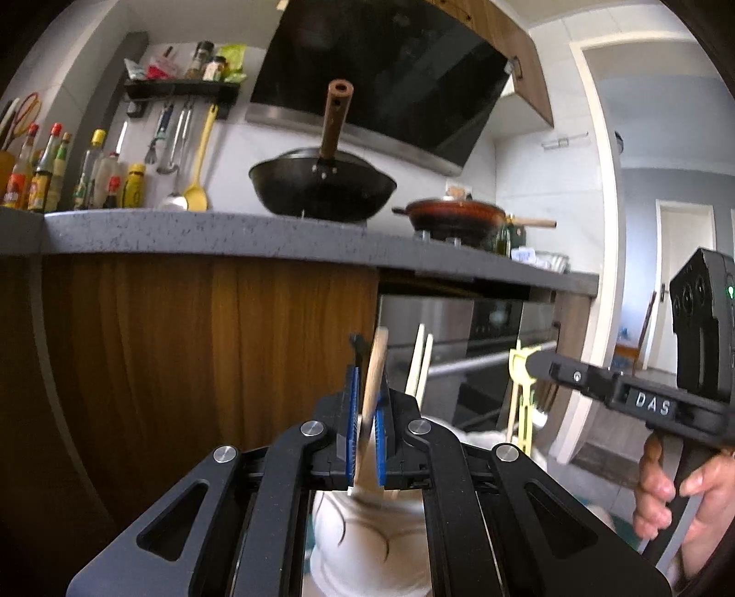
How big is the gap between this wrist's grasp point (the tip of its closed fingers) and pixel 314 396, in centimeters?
25.9

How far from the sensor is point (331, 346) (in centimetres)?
36.5

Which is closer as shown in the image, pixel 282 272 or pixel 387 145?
pixel 282 272

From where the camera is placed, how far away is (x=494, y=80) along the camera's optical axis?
79.3 cm

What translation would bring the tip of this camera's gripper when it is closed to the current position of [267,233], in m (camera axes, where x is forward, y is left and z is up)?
(0.146, 0.104, 0.108)

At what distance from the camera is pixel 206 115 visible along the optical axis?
2.024 ft

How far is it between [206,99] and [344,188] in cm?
60.4

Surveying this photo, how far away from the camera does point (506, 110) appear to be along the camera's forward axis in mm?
951

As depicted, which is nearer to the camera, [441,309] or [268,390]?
[268,390]

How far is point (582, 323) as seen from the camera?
0.88 m

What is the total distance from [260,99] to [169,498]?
3.104 ft

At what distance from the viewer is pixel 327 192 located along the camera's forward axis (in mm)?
531

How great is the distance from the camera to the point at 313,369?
358 millimetres

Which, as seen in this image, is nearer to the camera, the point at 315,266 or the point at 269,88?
the point at 315,266

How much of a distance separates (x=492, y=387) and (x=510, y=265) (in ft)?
0.91

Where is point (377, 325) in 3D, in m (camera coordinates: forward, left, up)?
(0.397, -0.014, -0.031)

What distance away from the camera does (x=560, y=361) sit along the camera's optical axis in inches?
5.81

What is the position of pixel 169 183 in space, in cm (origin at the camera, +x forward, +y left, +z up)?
(62.5, 58.0, 35.0)

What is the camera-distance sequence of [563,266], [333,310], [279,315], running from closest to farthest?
[279,315], [333,310], [563,266]

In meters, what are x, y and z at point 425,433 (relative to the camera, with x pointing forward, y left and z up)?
(0.075, -0.017, -0.038)

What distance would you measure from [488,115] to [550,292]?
0.79 metres

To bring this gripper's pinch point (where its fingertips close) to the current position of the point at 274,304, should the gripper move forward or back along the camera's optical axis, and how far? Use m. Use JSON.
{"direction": "forward", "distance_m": 0.189}

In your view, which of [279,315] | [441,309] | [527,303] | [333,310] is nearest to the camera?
[279,315]

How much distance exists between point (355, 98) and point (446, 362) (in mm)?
845

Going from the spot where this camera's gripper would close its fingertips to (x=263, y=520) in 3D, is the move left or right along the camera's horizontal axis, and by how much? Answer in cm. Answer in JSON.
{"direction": "left", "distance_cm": 2.2}

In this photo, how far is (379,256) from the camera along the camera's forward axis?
34.6 cm

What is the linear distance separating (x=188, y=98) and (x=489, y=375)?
1.12 meters
